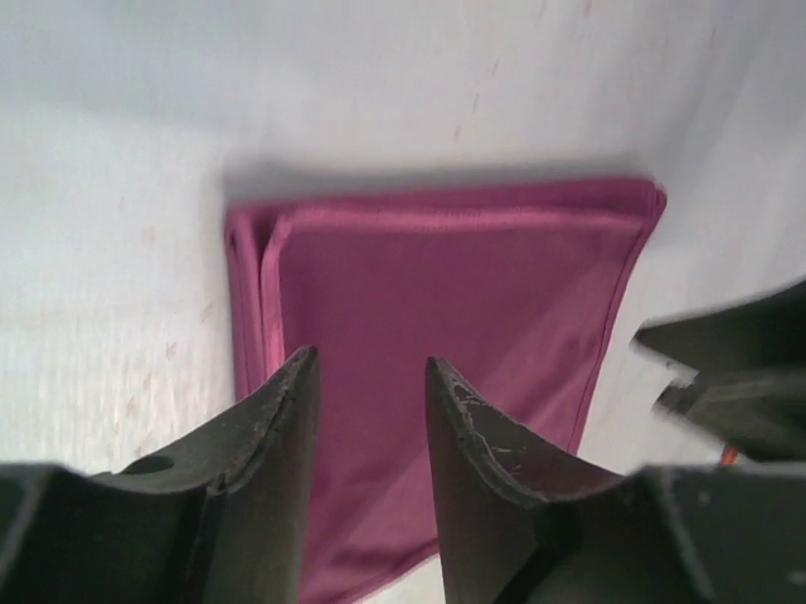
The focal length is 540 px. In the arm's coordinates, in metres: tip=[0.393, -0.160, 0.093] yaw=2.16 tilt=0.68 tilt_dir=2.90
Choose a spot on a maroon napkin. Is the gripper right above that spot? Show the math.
Maroon napkin: at (474, 276)
Where the gripper would land: (277, 286)
Offset right in the picture ≈ 0.102 m
Offset up in the picture ≈ -0.021 m
Picture right, in the arm's axes = (cos(yaw), sin(yaw)) = (cos(2.16), sin(2.16)) = (-0.556, 0.831)
Picture up, in the arm's axes = (-sin(yaw), cos(yaw)) = (-0.831, -0.556)
Move = offset right · picture right + offset up · picture up = 0.102 · (-0.556, 0.831) + (-0.021) · (-0.831, -0.556) = (-0.039, 0.096) m
New position = tip + move = (0.393, -0.160) + (-0.039, 0.096) = (0.354, -0.064) m
Length of the move = √((-0.039)² + 0.096²) = 0.104 m
Lined up (within 0.02 m)? 0.104 ≥ 0.02, so no
